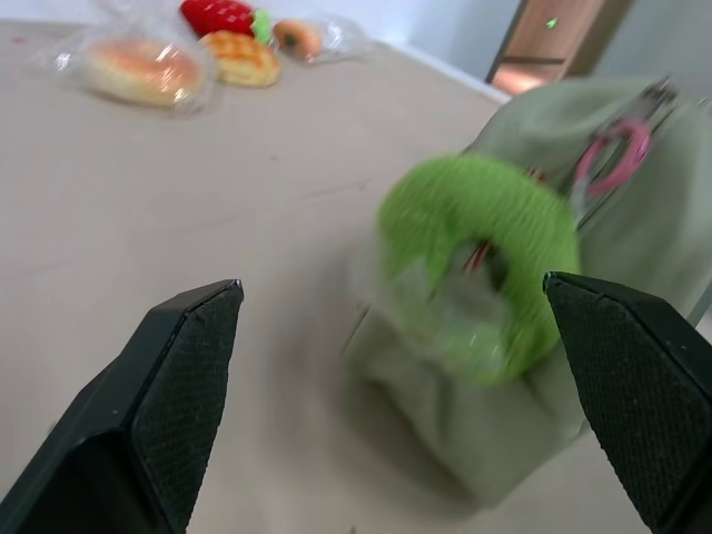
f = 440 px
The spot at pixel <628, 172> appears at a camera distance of 136 mm.
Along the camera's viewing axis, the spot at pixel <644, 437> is 68 mm out.
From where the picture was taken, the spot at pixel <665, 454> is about 63 mm away.
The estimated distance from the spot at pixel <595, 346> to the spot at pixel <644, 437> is 19 mm.
